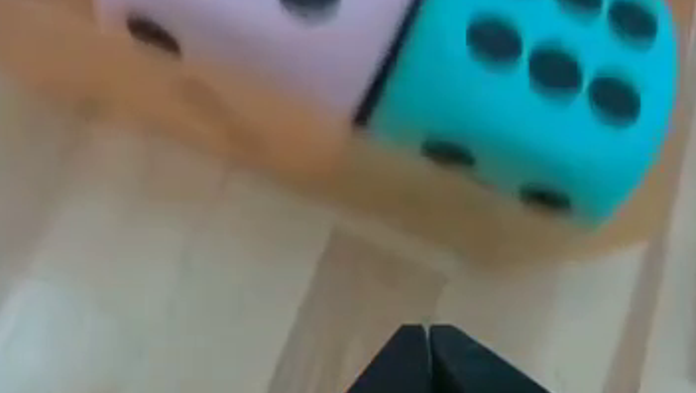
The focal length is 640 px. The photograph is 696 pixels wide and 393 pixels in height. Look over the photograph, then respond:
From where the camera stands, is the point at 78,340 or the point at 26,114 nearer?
the point at 78,340

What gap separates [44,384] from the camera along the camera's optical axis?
20.1cm

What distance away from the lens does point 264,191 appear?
23.6 centimetres

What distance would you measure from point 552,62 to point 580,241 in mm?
55

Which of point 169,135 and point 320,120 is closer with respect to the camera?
point 320,120

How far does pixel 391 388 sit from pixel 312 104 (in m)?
0.111

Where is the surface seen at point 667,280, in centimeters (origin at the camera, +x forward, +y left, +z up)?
(25.9, -13.3, -3.5)

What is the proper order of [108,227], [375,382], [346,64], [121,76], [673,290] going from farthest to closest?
1. [673,290]
2. [108,227]
3. [121,76]
4. [346,64]
5. [375,382]

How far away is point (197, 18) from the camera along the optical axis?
16.8cm

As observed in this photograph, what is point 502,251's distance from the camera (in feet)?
0.739

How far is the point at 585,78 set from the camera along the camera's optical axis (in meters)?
0.181

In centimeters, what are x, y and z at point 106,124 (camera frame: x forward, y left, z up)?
(23.2, 8.5, 2.5)

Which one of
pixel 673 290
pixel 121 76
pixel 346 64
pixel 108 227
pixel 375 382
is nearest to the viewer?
pixel 375 382

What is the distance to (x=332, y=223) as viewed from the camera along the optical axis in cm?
23.7

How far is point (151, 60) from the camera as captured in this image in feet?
0.592

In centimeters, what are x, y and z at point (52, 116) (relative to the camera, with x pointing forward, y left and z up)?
(22.9, 10.2, 2.8)

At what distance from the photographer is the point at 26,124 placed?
22.6cm

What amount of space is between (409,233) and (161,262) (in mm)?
89

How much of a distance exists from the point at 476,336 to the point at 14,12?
0.589ft

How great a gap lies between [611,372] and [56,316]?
0.201 meters

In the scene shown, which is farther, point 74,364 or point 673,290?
point 673,290

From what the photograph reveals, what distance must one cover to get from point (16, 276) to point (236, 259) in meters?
0.070

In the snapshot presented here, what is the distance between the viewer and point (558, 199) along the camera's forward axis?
7.36 inches
